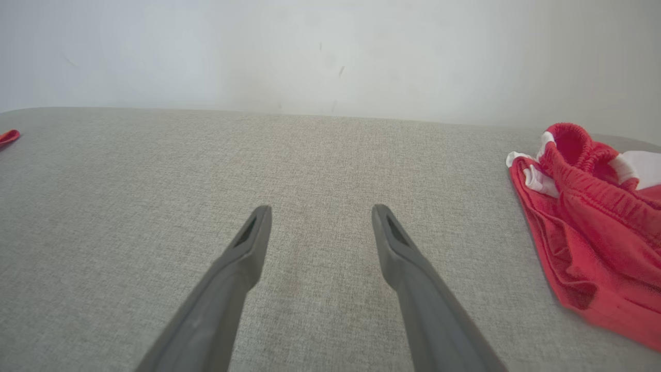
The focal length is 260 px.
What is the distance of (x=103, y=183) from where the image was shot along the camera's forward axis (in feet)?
0.698

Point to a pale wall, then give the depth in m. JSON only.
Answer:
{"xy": [330, 51], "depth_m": 0.384}

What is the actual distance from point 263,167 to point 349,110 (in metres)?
0.269

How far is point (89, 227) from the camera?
7.04 inches

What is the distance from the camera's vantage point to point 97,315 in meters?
0.136

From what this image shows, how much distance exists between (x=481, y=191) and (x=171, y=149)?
0.920 ft

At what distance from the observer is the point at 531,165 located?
0.618 ft

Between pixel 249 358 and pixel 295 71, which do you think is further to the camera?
pixel 295 71

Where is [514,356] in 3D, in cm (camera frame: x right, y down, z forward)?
(9.1, 8.4, 11.9)

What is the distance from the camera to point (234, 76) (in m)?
0.443

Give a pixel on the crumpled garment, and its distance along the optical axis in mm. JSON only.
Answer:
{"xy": [583, 232], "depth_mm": 139}

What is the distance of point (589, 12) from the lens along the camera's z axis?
0.943ft

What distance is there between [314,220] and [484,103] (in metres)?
0.364

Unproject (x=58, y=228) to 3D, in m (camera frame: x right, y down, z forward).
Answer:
(-0.202, 0.033, 0.180)

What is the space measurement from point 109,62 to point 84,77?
9.3 cm

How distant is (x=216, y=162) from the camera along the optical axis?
22.9 centimetres

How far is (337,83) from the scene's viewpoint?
1.371 ft

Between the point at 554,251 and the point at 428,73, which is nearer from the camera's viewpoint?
the point at 554,251

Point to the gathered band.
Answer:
(594, 155)
